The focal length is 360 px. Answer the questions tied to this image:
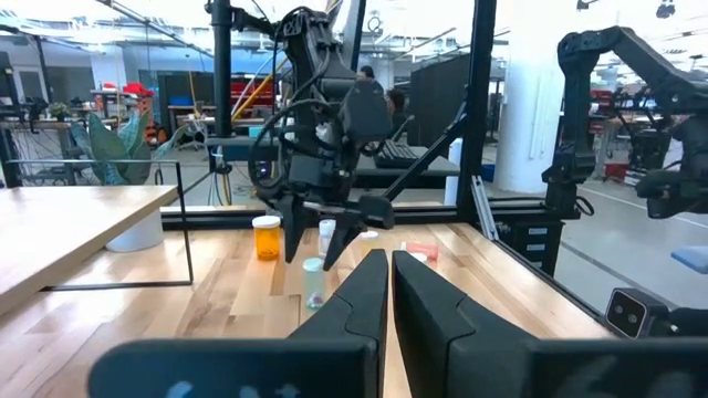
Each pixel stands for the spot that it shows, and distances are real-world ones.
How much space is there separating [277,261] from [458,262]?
0.789 feet

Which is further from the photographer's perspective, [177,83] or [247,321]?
[177,83]

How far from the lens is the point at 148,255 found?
0.48 metres

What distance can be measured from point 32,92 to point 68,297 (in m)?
4.05

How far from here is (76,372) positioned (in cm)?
29.7

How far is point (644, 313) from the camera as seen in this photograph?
376 mm

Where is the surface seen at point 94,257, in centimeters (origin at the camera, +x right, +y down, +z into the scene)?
(-35.4, 7.4, 47.8)

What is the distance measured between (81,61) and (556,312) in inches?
166.76

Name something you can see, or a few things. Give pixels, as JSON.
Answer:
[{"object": "small bottle", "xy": [328, 231]}]

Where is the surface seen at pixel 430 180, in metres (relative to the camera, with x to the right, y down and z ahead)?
(0.159, -0.046, 0.773)

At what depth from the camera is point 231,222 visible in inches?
23.19

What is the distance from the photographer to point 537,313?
0.38m

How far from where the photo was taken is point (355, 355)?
0.04m

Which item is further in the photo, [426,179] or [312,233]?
[426,179]

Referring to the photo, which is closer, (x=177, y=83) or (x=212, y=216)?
(x=212, y=216)

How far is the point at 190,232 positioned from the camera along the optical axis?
1.814 feet

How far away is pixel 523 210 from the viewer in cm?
78.1

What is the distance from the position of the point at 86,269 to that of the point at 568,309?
0.58 metres
